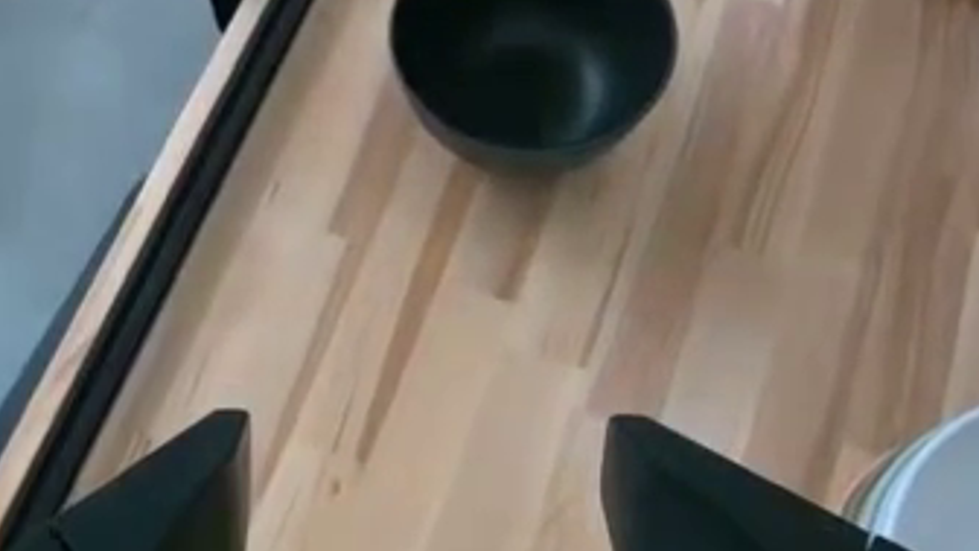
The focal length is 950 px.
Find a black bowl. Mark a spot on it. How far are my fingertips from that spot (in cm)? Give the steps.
Where the fingertips would meet: at (446, 463), depth ≈ 11.0 cm
Black bowl: at (531, 42), depth ≈ 55.6 cm
Forward = object depth − fingertip depth = 55.6 − 11.0 = 44.6 cm
Right of the fingertips ≈ 9.2 cm
Down from the fingertips ≈ -17.0 cm
Straight-line distance = √(forward² + right² + down²) = √(44.6² + 9.2² + (-17.0)²) = 48.6 cm
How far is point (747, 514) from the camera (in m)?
0.079
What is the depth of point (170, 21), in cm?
168.7
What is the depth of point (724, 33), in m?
0.582
